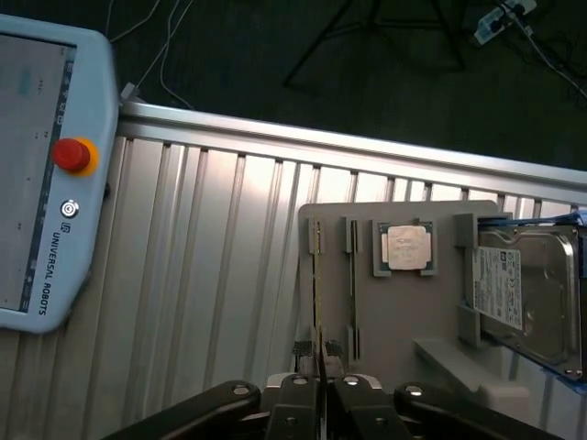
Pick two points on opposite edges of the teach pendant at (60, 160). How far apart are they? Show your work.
Real span ≈ 28.8 cm
Edge pixels: (60, 25), (60, 324)
Span in pixels = 324 − 25 = 299 px
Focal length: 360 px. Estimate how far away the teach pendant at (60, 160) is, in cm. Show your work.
Distance = focal length × real span ÷ span in pixels = 360 × 28.8 ÷ 299 = 34.7 cm
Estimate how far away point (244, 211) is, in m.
0.379
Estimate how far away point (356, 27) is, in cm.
119.6
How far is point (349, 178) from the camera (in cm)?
38.1
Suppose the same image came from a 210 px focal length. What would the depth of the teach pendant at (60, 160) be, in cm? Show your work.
Distance = focal length × real span ÷ span in pixels = 210 × 28.8 ÷ 299 = 20.2 cm
